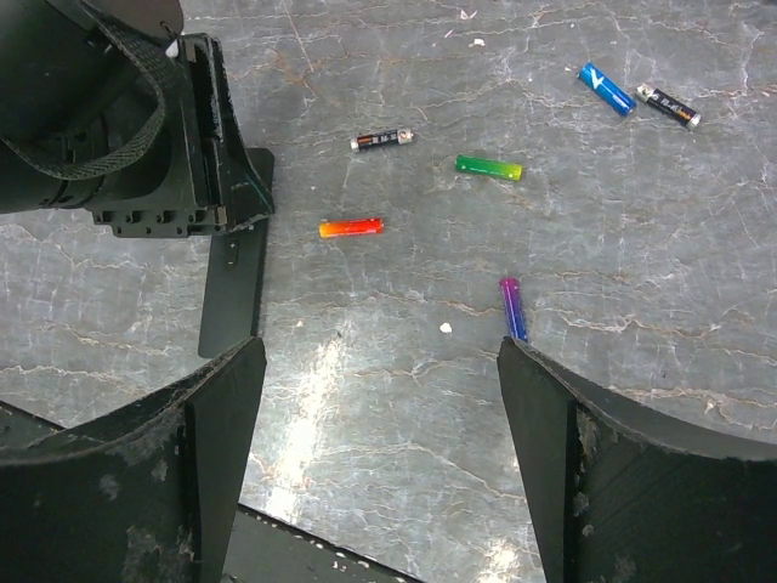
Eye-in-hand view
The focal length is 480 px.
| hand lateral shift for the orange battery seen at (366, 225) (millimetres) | left by 9 |
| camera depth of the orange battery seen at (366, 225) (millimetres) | 315 |
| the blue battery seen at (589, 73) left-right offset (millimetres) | right by 137 |
